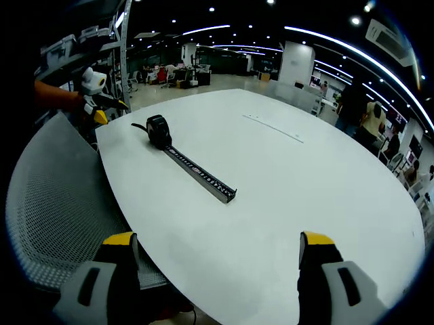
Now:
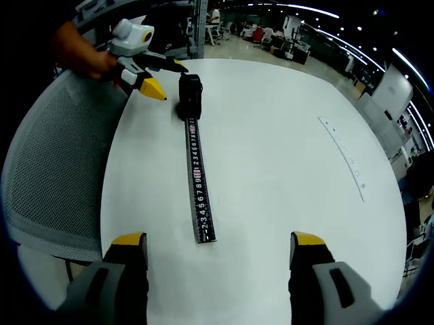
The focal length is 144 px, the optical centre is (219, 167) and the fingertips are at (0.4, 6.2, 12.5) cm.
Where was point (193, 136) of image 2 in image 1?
[176, 154]
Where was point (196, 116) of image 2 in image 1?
[169, 143]
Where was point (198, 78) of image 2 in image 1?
[160, 116]
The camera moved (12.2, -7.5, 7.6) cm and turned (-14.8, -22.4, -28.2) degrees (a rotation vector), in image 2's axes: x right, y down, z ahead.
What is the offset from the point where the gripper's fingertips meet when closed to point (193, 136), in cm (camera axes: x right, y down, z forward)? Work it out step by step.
In image 1: (176, 154)
Lens distortion: small
Corrected for the turn = (176, 154) rotated by (14.8, 22.4, 28.2) degrees = (252, 111)
Parallax in x = 252 - 193 = 59 px
Pixels from centre = 252 - 219 = 33 px
Depth = (focal length · move right - pixels from centre · move ahead) / parallax = (144 · 12.2 - 33 · 7.6) / 59 = (1756.8 - 250.8) / 59 = 1506 / 59 = 25.5 cm
Right of the camera ≈ -4.8 cm
Down from the camera ≈ -5.7 cm
Offset = (right, down, depth) - fingertips = (-4.8, -5.7, 25.5) - (0.4, 6.2, 12.5) = (-5.2, -11.9, 13.0) cm
Between the fingers? no
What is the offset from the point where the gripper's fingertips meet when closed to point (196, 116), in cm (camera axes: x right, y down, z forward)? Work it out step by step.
In image 1: (169, 143)
Lens distortion: small
Corrected for the turn = (169, 143) rotated by (14.8, 22.4, 28.2) degrees = (251, 96)
Parallax in x = 251 - 196 = 55 px
Pixels from centre = 251 - 219 = 32 px
Depth = (focal length · move right - pixels from centre · move ahead) / parallax = (144 · 12.2 - 32 · 7.6) / 55 = (1756.8 - 243.2) / 55 = 1513.6 / 55 = 27.5 cm
Right of the camera ≈ -4.6 cm
Down from the camera ≈ -10.4 cm
Offset = (right, down, depth) - fingertips = (-4.6, -10.4, 27.5) - (0.4, 6.2, 12.5) = (-5.0, -16.6, 15.0) cm
Between the fingers? no
